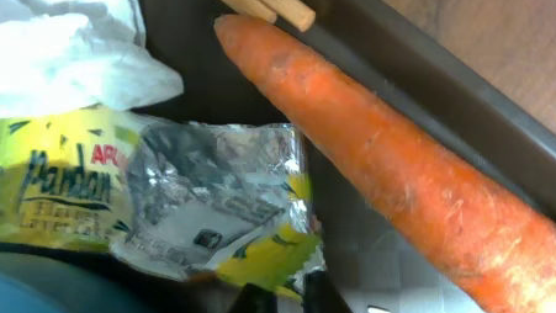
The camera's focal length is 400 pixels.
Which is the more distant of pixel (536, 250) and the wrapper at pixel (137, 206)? wrapper at pixel (137, 206)
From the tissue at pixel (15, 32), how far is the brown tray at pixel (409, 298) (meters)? 0.146
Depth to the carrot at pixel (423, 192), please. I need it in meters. 0.097
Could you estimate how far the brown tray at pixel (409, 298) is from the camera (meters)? 0.125
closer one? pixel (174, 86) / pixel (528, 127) pixel (528, 127)
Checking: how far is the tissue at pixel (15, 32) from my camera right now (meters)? 0.122
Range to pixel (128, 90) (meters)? 0.134
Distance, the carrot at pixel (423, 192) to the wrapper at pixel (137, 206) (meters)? 0.090
